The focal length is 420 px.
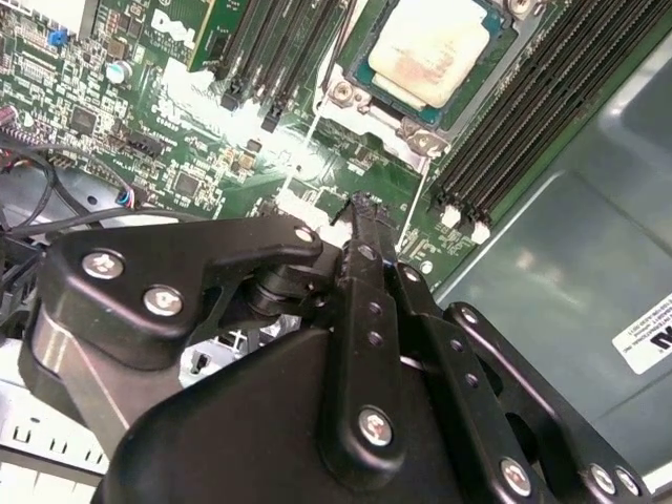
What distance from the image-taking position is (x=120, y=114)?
208 mm

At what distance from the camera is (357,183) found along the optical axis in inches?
8.92

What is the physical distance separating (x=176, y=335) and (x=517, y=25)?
193 millimetres

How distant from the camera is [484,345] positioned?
0.359ft

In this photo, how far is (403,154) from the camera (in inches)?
8.07

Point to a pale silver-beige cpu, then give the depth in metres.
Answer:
(431,47), 0.182 metres

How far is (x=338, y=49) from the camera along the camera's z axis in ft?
0.62

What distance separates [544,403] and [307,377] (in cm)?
6.0

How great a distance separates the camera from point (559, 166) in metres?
0.21

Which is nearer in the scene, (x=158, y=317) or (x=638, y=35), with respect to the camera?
(x=158, y=317)

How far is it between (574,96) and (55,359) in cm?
22.8

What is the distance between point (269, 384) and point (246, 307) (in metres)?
0.04

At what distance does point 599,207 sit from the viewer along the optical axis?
7.10 inches

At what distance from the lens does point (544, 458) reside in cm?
9.0

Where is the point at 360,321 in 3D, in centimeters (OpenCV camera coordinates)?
(0.5, 1.5, 8.6)

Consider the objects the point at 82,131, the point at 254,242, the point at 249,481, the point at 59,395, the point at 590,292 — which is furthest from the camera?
the point at 82,131

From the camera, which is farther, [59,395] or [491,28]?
[491,28]

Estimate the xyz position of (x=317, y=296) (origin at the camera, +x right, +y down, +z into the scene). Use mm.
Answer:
(-4, 13, 115)
